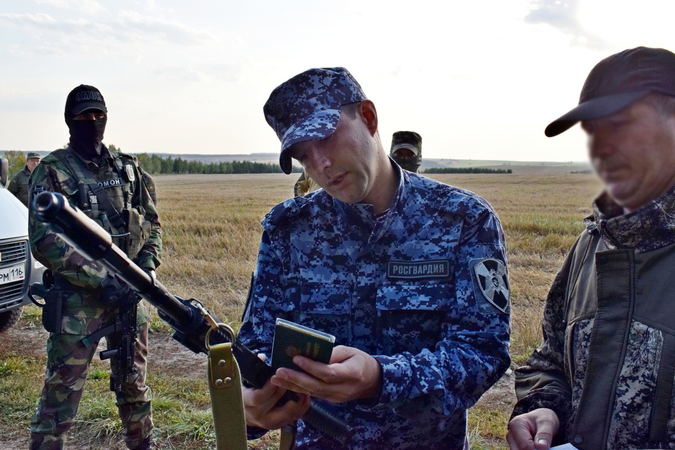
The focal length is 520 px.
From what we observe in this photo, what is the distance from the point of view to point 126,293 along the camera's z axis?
3707mm

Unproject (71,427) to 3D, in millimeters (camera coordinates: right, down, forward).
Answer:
(-1992, 1516, 3897)

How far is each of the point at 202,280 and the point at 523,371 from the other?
7422 mm

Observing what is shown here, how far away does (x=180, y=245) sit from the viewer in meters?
12.2

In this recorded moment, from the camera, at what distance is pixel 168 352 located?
571 cm

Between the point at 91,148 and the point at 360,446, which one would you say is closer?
the point at 360,446

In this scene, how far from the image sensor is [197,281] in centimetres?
859

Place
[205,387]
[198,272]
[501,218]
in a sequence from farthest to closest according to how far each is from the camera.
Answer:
[501,218] > [198,272] > [205,387]

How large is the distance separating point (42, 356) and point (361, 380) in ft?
18.1

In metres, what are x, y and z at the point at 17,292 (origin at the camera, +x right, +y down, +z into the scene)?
(-3.56, 0.75, 5.81)

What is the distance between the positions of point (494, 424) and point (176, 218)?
50.9 ft

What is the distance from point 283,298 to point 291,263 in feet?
0.43

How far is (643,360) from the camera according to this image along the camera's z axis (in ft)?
3.81

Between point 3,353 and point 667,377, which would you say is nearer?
point 667,377

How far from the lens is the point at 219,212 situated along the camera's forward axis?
791 inches

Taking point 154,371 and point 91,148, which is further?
point 154,371

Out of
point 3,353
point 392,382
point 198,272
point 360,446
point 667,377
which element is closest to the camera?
point 667,377

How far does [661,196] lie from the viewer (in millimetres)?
818

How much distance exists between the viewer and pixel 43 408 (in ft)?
11.5

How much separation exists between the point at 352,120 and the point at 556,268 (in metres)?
8.51

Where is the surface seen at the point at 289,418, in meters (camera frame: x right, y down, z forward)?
(-0.15, 0.62, 1.65)

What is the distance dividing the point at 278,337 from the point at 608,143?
103cm

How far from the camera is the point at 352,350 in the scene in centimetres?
146
